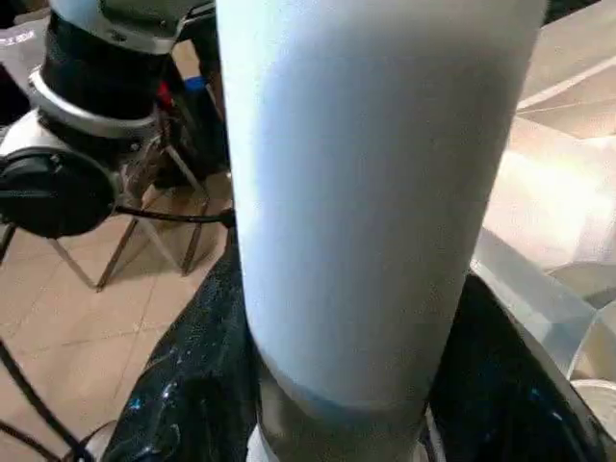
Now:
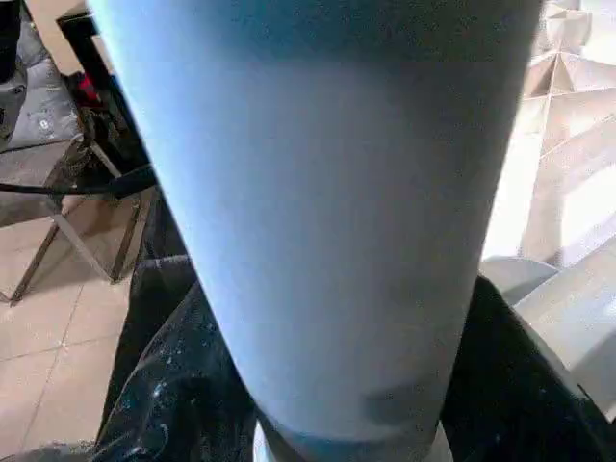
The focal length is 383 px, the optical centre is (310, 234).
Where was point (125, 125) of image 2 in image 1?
[194, 126]
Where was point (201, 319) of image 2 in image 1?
on the gripper
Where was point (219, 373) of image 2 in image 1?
on the gripper
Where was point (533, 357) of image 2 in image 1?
on the gripper
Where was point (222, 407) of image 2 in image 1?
on the gripper
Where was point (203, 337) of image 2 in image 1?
on the gripper
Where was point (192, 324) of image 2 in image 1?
on the gripper
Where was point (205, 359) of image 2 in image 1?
on the gripper
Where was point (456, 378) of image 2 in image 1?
on the gripper
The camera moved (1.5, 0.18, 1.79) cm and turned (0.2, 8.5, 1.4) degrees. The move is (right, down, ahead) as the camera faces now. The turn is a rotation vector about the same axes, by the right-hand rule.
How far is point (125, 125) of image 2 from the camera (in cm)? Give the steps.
Match in image 1: (194, 126)
Lens distortion: small
With the camera's turn undone = (194, 126) rotated by (-0.2, -8.5, -1.4) degrees = (126, 125)
Shift in x = 126 - 125 = 1 px, too small to triangulate
Depth by eye: about 171.3 cm
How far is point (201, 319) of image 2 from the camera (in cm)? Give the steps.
Match in image 1: it moves with the camera, so can't triangulate
Depth by eye: about 6.9 cm
